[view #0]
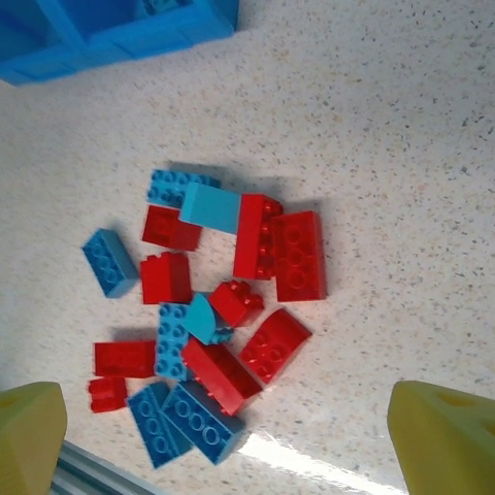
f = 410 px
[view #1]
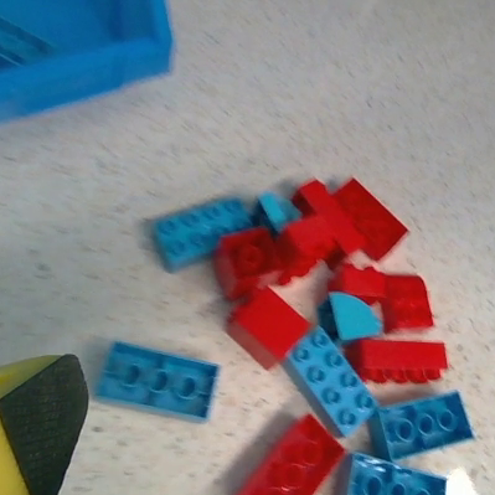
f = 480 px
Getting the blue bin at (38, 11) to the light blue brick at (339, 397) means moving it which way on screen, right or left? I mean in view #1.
right
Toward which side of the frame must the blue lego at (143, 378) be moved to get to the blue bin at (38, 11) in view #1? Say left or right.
left
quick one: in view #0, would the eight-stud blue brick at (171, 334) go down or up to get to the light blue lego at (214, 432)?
down
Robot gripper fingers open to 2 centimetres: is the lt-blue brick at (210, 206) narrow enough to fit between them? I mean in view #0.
no
